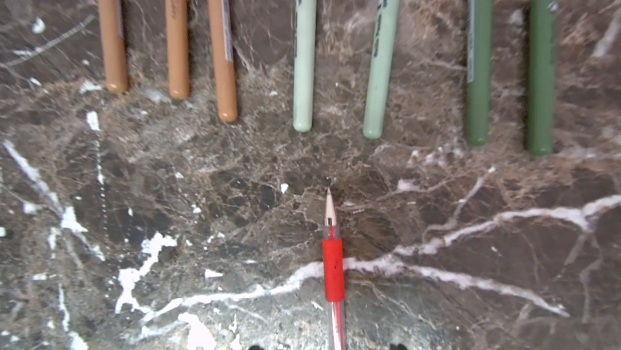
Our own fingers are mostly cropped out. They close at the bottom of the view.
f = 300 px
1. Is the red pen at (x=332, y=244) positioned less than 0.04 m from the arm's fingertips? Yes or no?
No
